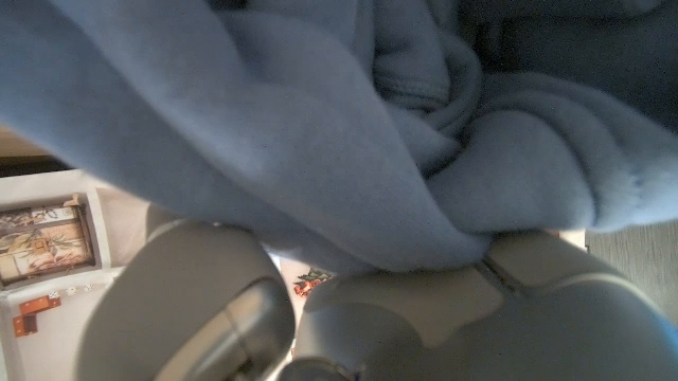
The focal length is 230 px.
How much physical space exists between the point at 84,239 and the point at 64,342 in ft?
0.593

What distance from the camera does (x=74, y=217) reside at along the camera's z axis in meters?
0.441

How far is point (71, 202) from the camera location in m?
0.437

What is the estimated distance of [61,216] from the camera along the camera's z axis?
1.430 ft

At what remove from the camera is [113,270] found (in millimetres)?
455

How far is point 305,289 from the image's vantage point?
0.515m

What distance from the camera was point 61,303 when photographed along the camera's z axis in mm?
444

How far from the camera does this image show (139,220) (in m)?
0.454

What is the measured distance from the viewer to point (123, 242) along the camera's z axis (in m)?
0.455

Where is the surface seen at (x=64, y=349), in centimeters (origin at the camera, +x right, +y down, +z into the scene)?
(-52.1, 25.6, 44.4)

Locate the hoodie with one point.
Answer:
(319, 139)

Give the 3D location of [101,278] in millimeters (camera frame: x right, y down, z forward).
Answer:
(-462, 136, 454)
